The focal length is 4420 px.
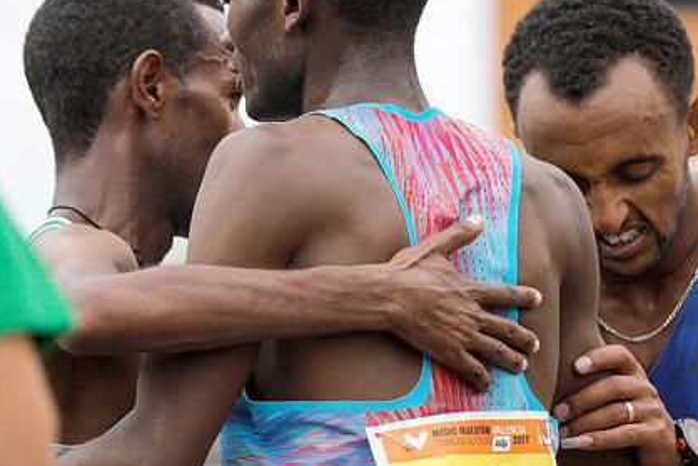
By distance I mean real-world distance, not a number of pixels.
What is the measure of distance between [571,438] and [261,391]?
2.35 feet

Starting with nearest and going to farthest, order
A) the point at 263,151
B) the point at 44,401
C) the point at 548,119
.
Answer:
the point at 44,401
the point at 263,151
the point at 548,119

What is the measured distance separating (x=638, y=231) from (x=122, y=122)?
3.16ft

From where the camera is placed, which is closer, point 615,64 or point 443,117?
point 443,117

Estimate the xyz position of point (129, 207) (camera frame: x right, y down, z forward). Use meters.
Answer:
(-0.38, -0.04, 7.69)

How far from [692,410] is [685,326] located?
0.17 metres

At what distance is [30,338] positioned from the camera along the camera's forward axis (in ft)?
14.7

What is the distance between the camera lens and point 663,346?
27.6 ft

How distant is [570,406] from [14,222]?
91.5 inches

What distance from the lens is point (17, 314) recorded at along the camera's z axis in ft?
14.3

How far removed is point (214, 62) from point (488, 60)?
78.1 ft

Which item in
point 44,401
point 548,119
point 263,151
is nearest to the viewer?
point 44,401

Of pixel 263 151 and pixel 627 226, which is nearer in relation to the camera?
pixel 263 151

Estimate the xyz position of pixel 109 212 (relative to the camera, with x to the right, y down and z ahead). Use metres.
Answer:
(-0.41, -0.03, 7.66)

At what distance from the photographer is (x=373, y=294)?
19.2 ft

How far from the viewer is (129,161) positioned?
7.73 meters

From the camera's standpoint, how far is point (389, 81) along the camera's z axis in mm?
6318

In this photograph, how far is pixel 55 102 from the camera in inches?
312

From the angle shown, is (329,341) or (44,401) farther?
(329,341)

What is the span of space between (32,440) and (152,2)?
364 centimetres

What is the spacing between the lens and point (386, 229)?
605 cm

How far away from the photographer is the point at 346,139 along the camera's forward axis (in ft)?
19.7

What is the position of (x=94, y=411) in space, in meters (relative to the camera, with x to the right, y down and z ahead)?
(-0.41, 0.29, 7.20)
